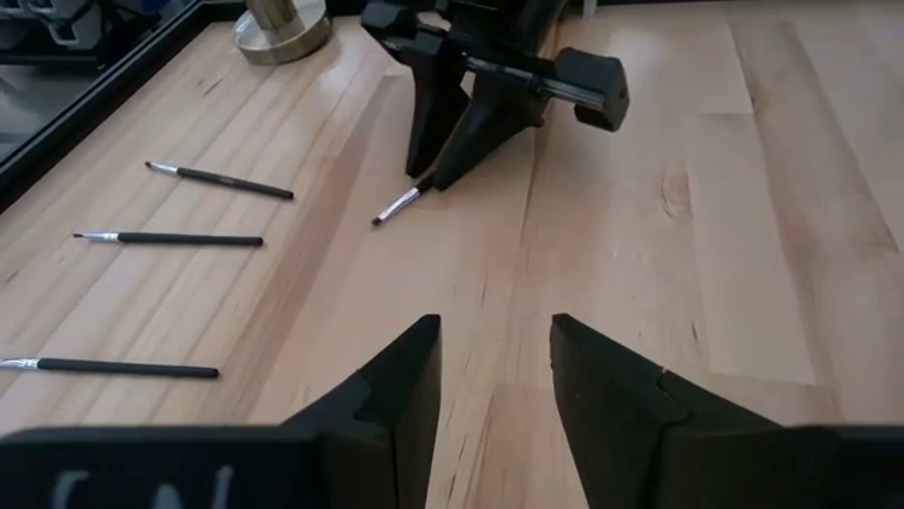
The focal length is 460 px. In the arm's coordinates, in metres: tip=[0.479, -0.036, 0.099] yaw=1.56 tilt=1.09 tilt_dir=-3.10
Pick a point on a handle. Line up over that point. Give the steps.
Handle: pixel (54, 365)
Going straight down, the gripper lands at: (510, 475)
Gap right in the picture ≈ -0.241 m
Gap up in the picture ≈ 0.063 m
Picture right, in the arm's axes = (cos(yaw), sin(yaw)) = (cos(1.56), sin(1.56)) = (0.011, 1.000)
Picture up, in the arm's axes = (-sin(yaw), cos(yaw)) = (-1.000, 0.011)
Move = gap right · picture right + gap up · picture up = -0.241 · (0.011, 1.000) + 0.063 · (-1.000, 0.011) = (-0.066, -0.240) m
Target = tip + move = (0.479, -0.036) + (-0.066, -0.240) = (0.413, -0.276) m
Distance to move = √((-0.066)² + (-0.240)²) = 0.249 m
Lined up already (within 0.02 m)? 0.249 ≥ 0.02, so no
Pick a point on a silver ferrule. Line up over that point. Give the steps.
Silver ferrule: pixel (410, 197)
Going straight down, the gripper lands at: (510, 475)
Gap right in the picture ≈ -0.049 m
Gap up in the picture ≈ 0.163 m
Picture right, in the arm's axes = (cos(yaw), sin(yaw)) = (cos(1.56), sin(1.56)) = (0.011, 1.000)
Picture up, in the arm's axes = (-sin(yaw), cos(yaw)) = (-1.000, 0.011)
Move = gap right · picture right + gap up · picture up = -0.049 · (0.011, 1.000) + 0.163 · (-1.000, 0.011) = (-0.164, -0.047) m
Target = tip + move = (0.479, -0.036) + (-0.164, -0.047) = (0.315, -0.083) m
Distance to move = √((-0.164)² + (-0.047)²) = 0.171 m
Lined up already (within 0.02 m)? 0.171 ≥ 0.02, so no
